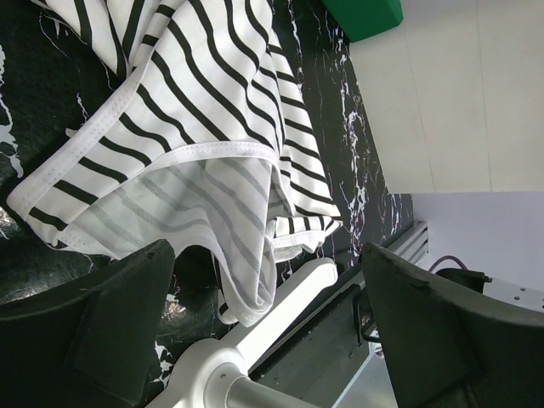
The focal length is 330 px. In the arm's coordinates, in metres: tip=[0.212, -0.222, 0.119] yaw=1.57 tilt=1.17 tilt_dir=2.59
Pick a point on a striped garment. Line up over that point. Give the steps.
Striped garment: at (199, 155)
Going straight down, the gripper lands at: (139, 238)
Offset right in the picture ~ 0.022 m
Offset up in the picture ~ 0.055 m
Picture right, in the arm's axes = (cos(yaw), sin(yaw)) = (cos(1.57), sin(1.57)) = (0.001, 1.000)
Picture up, in the arm's axes = (-sin(yaw), cos(yaw)) = (-1.000, 0.001)
Move = offset right * picture right + offset up * picture up = 0.022 * (0.001, 1.000) + 0.055 * (-1.000, 0.001) = (-0.055, 0.022) m
Target = tip + move = (0.212, -0.222) + (-0.055, 0.022) = (0.157, -0.200) m
Distance to move = sqrt((-0.055)**2 + 0.022**2) = 0.059 m
Lined up before moving (within 0.02 m)? 0.059 >= 0.02, so no
